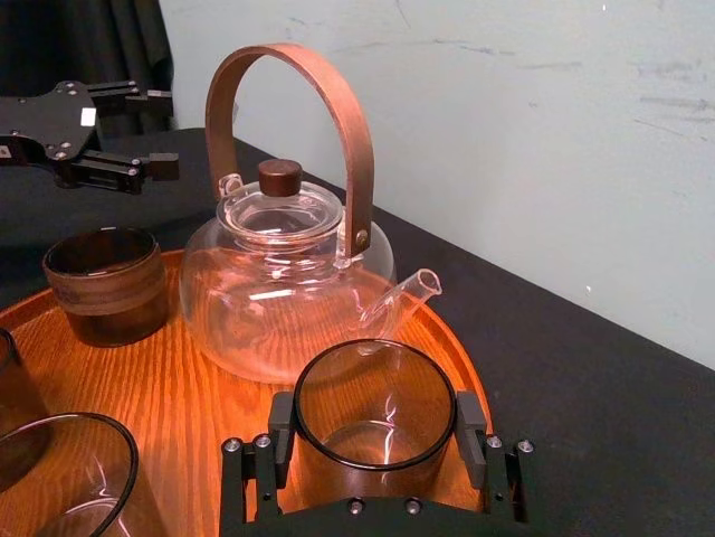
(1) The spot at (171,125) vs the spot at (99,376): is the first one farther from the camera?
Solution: Yes.
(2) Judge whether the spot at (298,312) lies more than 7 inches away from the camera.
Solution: Yes.
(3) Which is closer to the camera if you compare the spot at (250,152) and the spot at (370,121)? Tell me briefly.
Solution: The spot at (370,121) is nearer the lens.
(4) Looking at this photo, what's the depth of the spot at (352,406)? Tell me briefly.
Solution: The camera is 8.2 inches from the spot at (352,406).
